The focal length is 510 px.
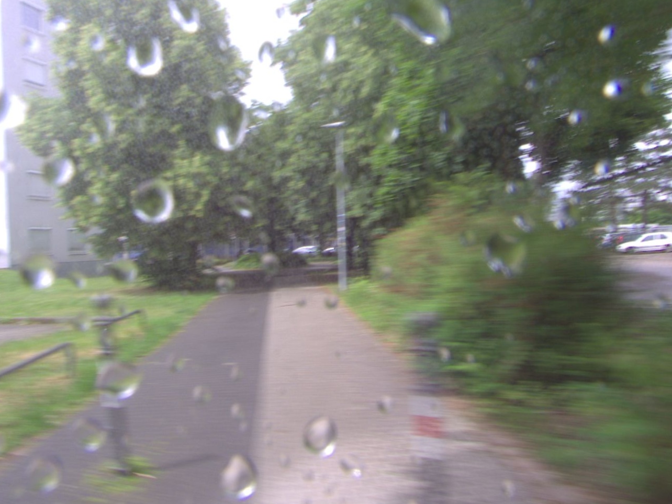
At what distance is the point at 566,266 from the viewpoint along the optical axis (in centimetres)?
455

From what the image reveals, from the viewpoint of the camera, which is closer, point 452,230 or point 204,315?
point 452,230

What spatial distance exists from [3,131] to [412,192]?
2544 centimetres

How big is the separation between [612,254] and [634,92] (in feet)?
6.87

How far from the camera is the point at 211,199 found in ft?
54.7

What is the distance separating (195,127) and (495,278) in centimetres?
1664

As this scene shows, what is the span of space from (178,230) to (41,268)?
17.0 m

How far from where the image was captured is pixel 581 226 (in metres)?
5.05

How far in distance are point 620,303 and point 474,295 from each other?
118 cm

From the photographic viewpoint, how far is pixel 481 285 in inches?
188

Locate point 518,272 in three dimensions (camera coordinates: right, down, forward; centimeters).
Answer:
(143, 15, 408)

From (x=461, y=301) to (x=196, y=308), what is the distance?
7947mm

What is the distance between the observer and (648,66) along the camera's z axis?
2426 mm

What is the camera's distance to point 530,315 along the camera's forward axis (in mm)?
4185

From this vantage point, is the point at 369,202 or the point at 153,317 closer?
the point at 153,317

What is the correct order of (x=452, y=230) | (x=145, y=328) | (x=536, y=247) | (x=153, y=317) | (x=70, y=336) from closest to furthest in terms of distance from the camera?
1. (x=536, y=247)
2. (x=452, y=230)
3. (x=70, y=336)
4. (x=145, y=328)
5. (x=153, y=317)

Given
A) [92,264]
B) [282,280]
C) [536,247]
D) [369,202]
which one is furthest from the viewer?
[92,264]

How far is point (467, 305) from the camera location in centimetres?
477

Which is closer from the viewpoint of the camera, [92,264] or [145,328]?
[145,328]

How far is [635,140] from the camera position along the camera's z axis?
3940 millimetres

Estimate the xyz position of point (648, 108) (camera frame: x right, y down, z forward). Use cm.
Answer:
(165, -73, 275)

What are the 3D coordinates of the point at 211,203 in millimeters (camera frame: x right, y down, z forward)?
(-4009, -1489, 16347)

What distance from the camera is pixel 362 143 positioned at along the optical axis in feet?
48.7
